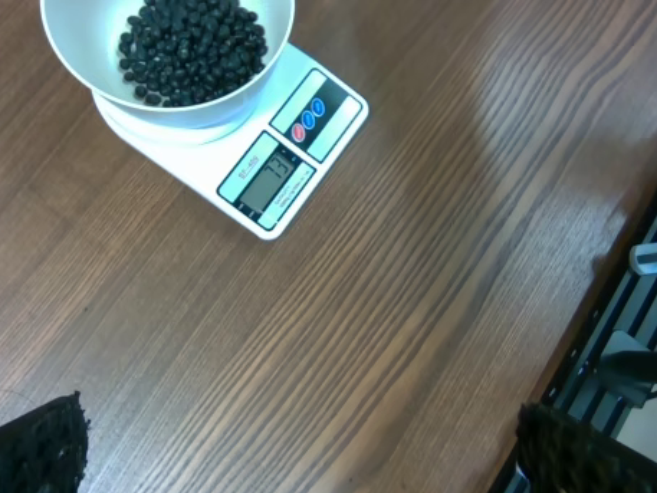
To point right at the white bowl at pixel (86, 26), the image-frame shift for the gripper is up.
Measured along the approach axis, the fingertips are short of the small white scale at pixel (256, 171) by 30 centimeters.
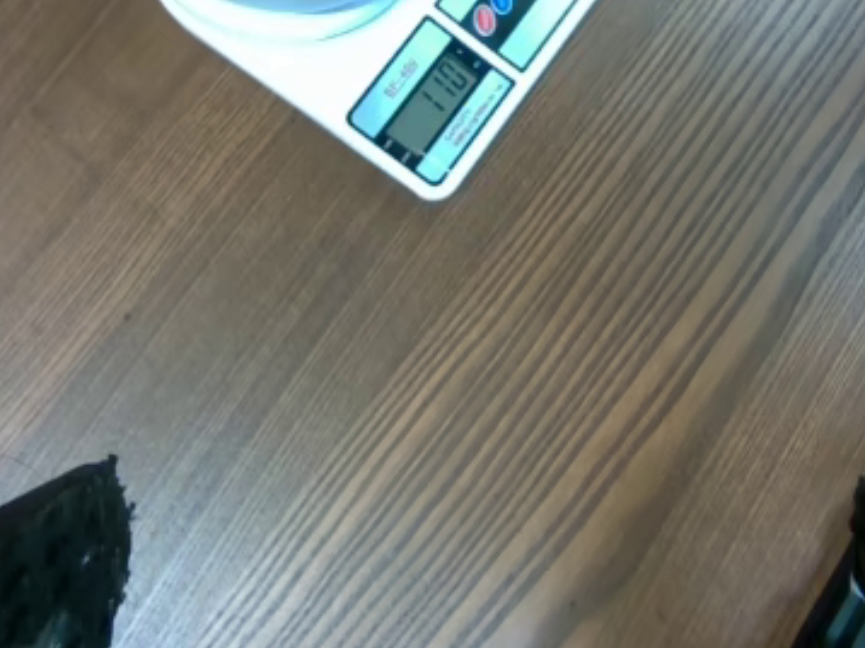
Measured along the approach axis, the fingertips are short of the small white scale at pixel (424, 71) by 31 centimeters.
